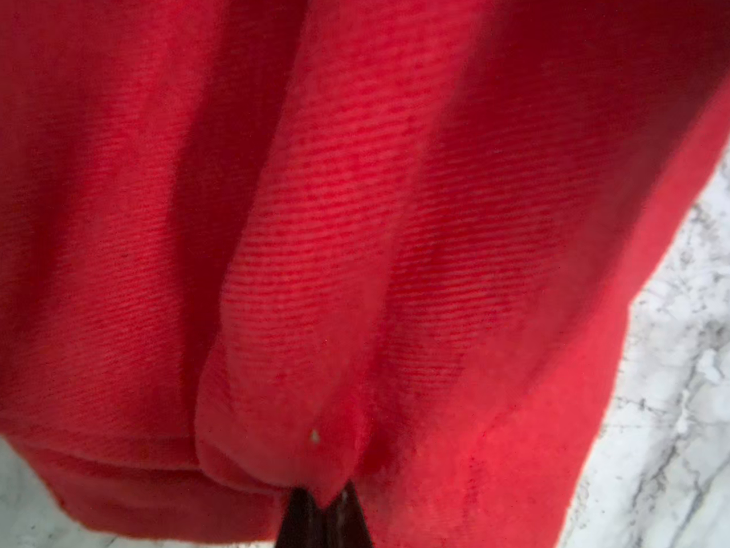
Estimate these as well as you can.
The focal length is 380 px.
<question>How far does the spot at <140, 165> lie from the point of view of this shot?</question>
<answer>About 7.3 cm.</answer>
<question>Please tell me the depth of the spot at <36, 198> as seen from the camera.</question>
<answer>The camera is 7.2 cm from the spot at <36, 198>.</answer>
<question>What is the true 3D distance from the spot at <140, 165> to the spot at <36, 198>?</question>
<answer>Somewhere around 2.4 cm.</answer>
